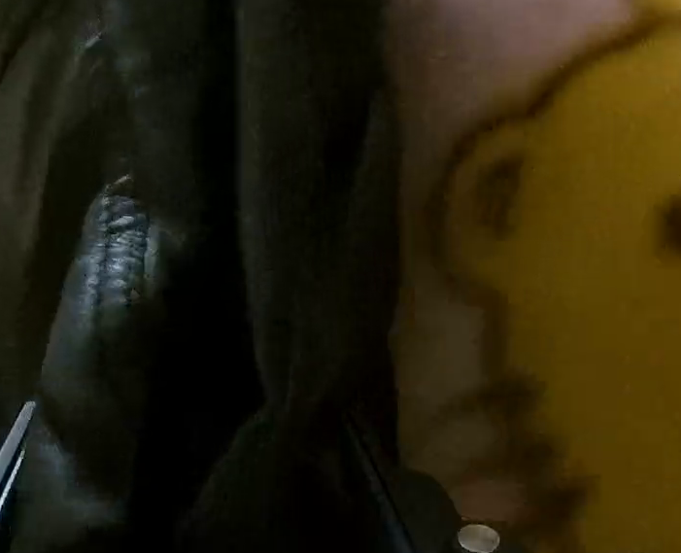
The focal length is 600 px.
The distance from the camera to the point at (290, 256) is 10.3 cm.
The distance from the camera to the point at (547, 372) is 13.3 cm.
The distance from the camera to the point at (533, 259) is 14.3 cm.
The distance from the camera to the point at (256, 202) is 10.2 cm.
The distance from the camera to the point at (459, 95) is 16.9 cm.
The distance from the camera to the point at (586, 181) is 13.9 cm.
